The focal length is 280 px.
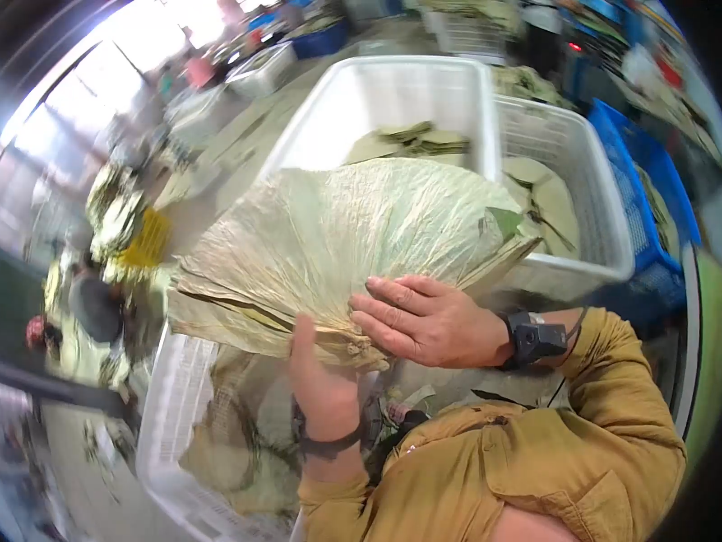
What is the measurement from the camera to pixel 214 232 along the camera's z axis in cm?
34.4

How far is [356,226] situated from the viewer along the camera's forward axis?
336 mm

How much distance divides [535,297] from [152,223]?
306.6 cm

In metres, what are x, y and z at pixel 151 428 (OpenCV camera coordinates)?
(-0.638, 0.510, 0.574)

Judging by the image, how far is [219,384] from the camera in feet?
2.501

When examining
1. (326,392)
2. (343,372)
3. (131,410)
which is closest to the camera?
(326,392)

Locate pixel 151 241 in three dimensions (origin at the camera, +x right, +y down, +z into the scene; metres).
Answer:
(-2.094, -0.285, 2.187)

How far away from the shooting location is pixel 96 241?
6.102ft

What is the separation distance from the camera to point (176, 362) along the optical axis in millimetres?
684

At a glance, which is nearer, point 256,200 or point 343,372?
point 343,372

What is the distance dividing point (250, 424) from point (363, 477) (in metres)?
0.528

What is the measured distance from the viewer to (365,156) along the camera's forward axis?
1270mm

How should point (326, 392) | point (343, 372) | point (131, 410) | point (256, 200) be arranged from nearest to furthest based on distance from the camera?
point (326, 392), point (343, 372), point (256, 200), point (131, 410)

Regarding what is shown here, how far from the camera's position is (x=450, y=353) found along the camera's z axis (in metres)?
0.241

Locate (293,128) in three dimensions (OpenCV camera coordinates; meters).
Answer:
(-0.215, -0.477, 0.813)

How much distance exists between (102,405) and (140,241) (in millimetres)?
1788

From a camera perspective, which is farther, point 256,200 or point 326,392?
point 256,200

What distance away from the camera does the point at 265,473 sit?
0.635m

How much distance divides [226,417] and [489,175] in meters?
1.016

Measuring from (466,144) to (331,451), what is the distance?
1274 mm

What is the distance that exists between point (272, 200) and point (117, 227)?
2901 mm

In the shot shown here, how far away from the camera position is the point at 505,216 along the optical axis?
0.894 ft
